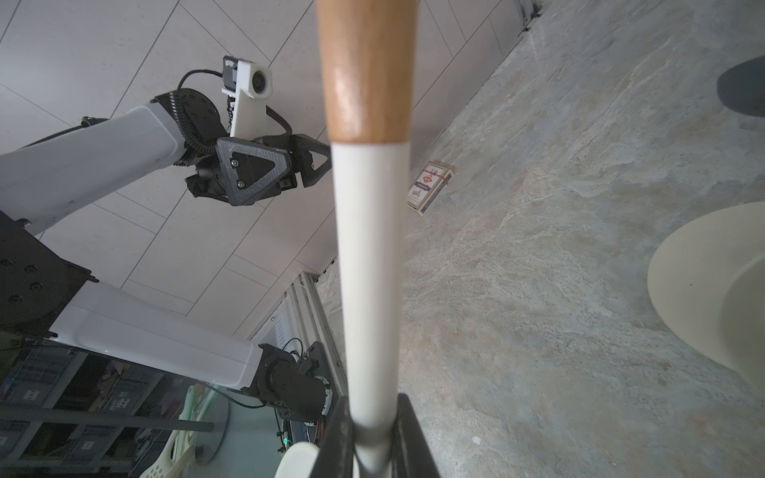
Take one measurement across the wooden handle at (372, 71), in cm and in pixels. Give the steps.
True size ≈ 1.4 cm
Endpoints: (322, 71), (412, 71)
Size in pixels = 412 - 322 = 90 px
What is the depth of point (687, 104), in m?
0.296
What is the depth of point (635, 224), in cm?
28.0
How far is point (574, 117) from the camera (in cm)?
37.9
